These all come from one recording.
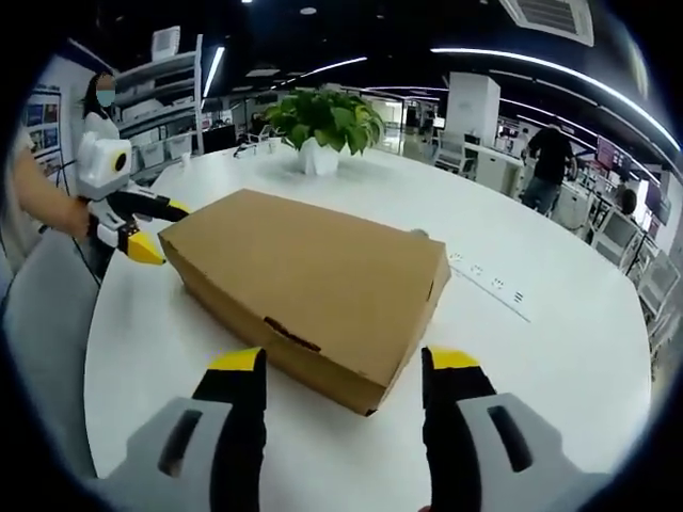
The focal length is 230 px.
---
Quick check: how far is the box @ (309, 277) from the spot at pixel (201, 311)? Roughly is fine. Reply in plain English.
In the real scene, the box @ (309, 277) and the spot at pixel (201, 311) are separated by 0.18 meters, point to point.
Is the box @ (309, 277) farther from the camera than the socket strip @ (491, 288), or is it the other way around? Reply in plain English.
As for the box @ (309, 277) and the socket strip @ (491, 288), the farther away is the socket strip.
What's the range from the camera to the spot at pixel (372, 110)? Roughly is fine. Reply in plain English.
From the viewpoint of this photo, the spot at pixel (372, 110) is 0.59 meters away.
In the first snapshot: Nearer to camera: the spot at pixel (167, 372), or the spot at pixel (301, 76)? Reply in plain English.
For the spot at pixel (167, 372) versus the spot at pixel (301, 76), closer to the camera is the spot at pixel (167, 372).
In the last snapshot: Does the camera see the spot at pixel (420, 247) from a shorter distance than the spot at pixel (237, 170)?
yes
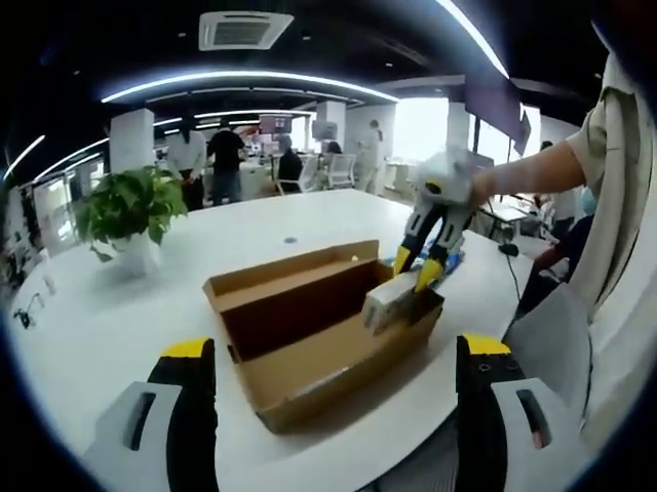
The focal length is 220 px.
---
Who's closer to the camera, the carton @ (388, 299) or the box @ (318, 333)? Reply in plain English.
Between the carton @ (388, 299) and the box @ (318, 333), the one that comes first in depth is the carton.
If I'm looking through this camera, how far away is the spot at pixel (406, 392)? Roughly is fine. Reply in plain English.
The distance between the lens and the spot at pixel (406, 392) is 0.24 meters.
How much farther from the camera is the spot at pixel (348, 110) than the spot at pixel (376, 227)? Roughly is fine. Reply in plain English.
The distance from the camera to the spot at pixel (348, 110) exceeds that to the spot at pixel (376, 227) by 5.35 meters.
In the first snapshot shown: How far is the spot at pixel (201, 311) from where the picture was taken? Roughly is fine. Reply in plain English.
The spot at pixel (201, 311) has a depth from the camera of 0.23 meters.
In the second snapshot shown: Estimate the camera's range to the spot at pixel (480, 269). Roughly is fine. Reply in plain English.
The camera depth at the spot at pixel (480, 269) is 0.54 meters.
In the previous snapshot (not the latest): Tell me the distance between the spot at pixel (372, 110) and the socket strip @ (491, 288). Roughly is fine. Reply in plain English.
The distance from the spot at pixel (372, 110) to the socket strip @ (491, 288) is 0.59 meters.
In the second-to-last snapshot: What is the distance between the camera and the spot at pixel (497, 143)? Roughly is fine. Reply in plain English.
The depth of the spot at pixel (497, 143) is 3.85 meters.
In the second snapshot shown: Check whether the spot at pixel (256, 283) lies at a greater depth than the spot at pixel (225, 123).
no
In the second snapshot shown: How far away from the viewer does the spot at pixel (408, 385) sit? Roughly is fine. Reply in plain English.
The spot at pixel (408, 385) appears at a camera distance of 0.25 meters.
